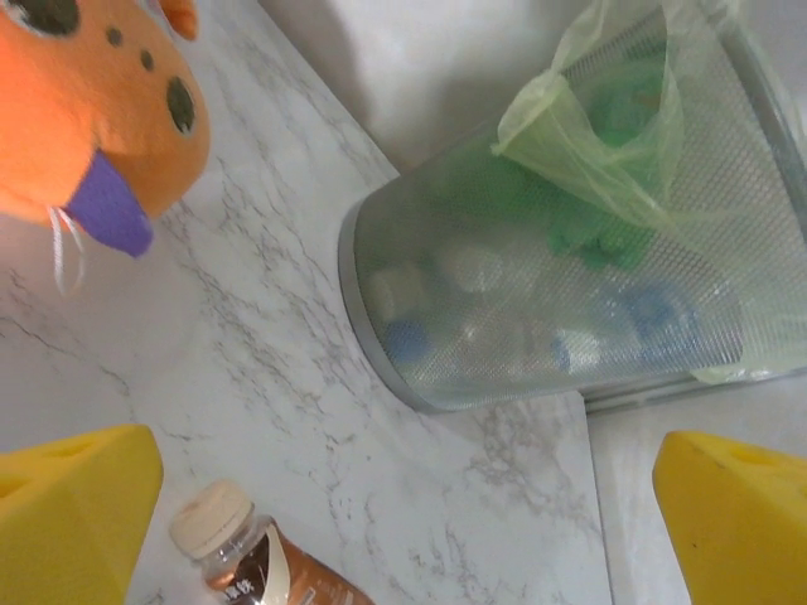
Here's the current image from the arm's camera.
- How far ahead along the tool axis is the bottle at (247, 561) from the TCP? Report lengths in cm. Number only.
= 6.1
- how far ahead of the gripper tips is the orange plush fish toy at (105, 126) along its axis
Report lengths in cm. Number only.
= 10.4
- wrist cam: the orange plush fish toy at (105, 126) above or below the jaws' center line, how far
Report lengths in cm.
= 4.2 up
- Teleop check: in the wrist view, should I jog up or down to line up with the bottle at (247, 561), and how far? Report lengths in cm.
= 13.3 down
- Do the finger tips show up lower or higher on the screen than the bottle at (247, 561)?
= higher
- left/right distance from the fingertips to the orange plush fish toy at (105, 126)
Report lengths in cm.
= 10.4 to the left
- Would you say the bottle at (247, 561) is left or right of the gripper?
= left
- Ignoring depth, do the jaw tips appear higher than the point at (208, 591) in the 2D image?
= yes
